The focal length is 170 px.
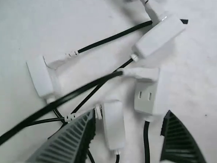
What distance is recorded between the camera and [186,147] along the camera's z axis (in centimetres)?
9.0

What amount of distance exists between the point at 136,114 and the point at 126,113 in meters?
0.010

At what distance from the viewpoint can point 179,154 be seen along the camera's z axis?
8.6 cm

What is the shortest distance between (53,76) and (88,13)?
74 millimetres

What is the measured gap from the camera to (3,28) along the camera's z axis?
182mm

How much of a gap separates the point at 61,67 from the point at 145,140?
0.112m

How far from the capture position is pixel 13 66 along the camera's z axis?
0.183 meters

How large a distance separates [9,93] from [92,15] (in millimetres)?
127

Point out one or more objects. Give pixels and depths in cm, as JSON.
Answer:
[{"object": "long white block", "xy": [160, 36], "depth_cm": 15.1}, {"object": "outlet socket", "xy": [146, 96], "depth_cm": 15.6}, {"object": "flat white plug", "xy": [41, 75], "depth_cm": 17.4}]

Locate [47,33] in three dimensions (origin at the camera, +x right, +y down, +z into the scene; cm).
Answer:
(-6.5, -5.1, 17.6)

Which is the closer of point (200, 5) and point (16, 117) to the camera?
point (200, 5)

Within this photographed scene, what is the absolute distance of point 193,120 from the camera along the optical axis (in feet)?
0.530

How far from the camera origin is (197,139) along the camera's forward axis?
0.162m

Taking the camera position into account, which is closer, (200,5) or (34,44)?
(200,5)

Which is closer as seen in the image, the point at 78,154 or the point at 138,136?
the point at 78,154

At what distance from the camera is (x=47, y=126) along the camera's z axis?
7.13 inches

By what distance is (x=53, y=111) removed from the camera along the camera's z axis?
17.8cm

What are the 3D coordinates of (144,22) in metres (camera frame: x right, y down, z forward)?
(0.035, -0.057, 0.165)
